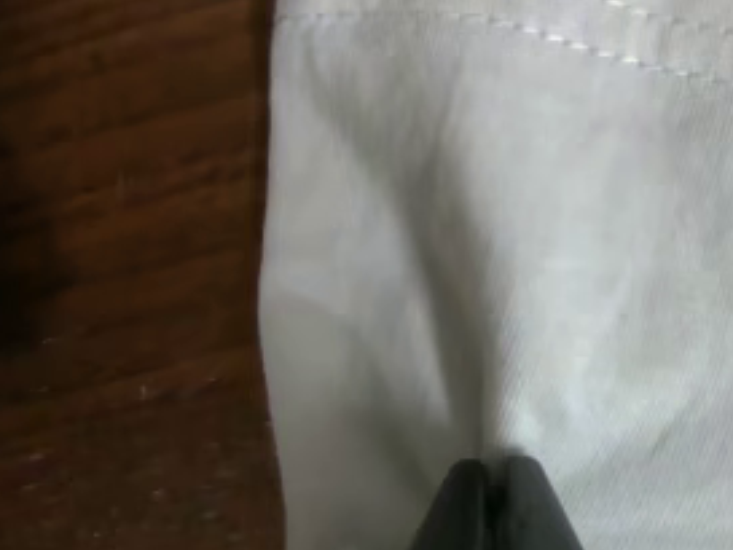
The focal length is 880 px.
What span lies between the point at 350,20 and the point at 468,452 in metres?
0.056

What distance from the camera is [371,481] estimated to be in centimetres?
11.0

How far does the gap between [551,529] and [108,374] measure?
0.220 ft

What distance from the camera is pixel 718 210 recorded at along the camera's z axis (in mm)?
100

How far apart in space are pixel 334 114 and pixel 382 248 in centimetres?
1.8

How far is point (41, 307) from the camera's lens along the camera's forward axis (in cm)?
12.4

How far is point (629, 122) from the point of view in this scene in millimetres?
104

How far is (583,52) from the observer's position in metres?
0.105

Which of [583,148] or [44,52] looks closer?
[583,148]

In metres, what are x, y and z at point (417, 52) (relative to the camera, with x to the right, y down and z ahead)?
(0.007, -0.028, 0.108)

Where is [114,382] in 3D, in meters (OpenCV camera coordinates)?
(-0.032, 0.014, 0.121)

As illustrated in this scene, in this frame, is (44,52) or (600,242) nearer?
(600,242)

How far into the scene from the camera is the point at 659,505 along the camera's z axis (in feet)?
0.334

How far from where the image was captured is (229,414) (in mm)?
117

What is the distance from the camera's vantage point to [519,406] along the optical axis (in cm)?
10.2

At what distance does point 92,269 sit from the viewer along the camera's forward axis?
0.122 meters

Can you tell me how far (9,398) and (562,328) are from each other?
0.073m

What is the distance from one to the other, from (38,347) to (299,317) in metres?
0.036

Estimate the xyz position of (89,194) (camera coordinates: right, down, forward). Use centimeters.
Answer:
(-3.6, -1.1, 12.3)
